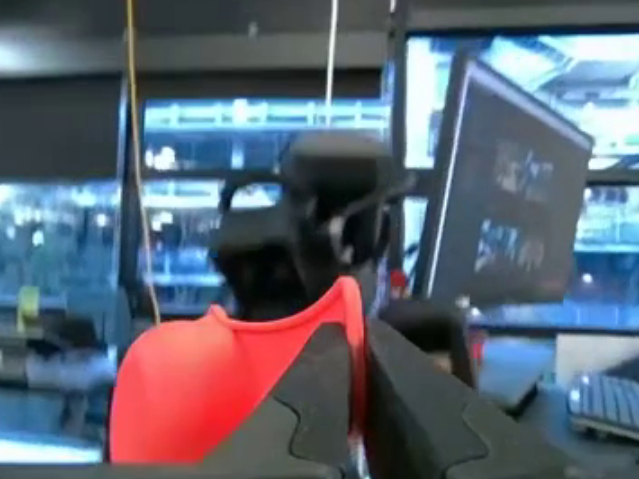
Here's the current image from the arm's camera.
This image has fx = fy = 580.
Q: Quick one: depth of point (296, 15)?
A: 330.5 centimetres
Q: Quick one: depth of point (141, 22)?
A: 339.7 centimetres
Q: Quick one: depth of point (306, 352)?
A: 9.1 centimetres
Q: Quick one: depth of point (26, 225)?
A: 352.9 centimetres
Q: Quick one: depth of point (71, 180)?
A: 348.6 centimetres
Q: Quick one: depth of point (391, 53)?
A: 321.5 centimetres
